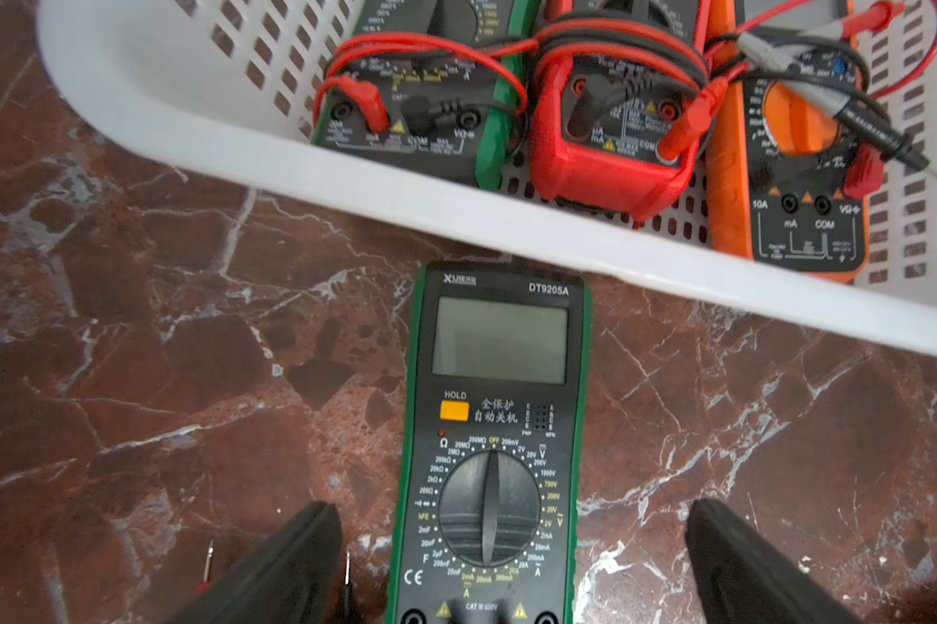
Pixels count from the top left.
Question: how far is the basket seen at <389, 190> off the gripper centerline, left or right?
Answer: left 0.032 meters

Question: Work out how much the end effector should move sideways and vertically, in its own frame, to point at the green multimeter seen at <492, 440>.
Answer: left 0.009 meters, down 0.032 meters

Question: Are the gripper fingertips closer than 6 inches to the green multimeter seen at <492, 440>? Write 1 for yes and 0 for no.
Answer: 1

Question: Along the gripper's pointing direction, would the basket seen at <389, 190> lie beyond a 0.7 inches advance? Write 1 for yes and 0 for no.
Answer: 1

